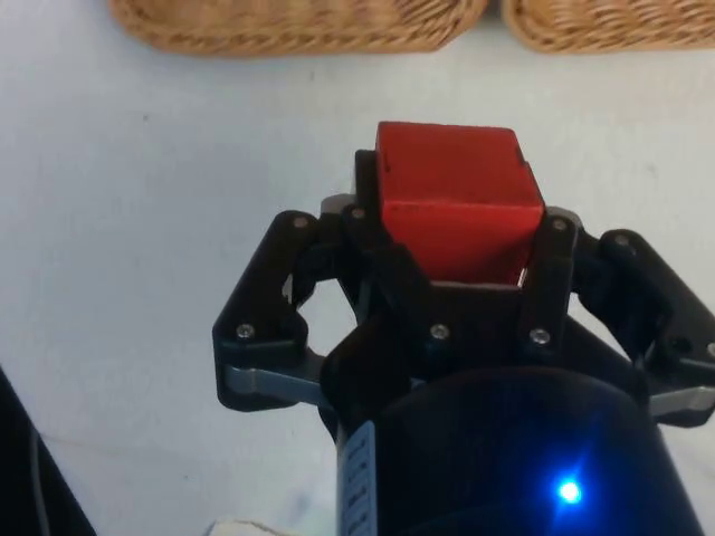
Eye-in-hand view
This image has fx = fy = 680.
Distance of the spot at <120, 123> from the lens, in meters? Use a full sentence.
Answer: The spot at <120, 123> is at a depth of 0.452 m.
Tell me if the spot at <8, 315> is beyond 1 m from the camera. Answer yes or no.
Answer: no
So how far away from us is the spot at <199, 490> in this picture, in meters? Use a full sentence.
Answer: Relative to the camera, the spot at <199, 490> sits at a depth of 0.729 m.
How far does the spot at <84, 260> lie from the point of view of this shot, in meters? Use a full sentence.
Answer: From the lens, the spot at <84, 260> is about 0.523 m away.
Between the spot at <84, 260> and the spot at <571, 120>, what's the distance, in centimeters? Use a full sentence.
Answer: The estimated distance from the spot at <571, 120> to the spot at <84, 260> is 37.2 cm.
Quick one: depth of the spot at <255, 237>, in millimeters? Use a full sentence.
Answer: Looking through the camera, the spot at <255, 237> is about 518 mm away.
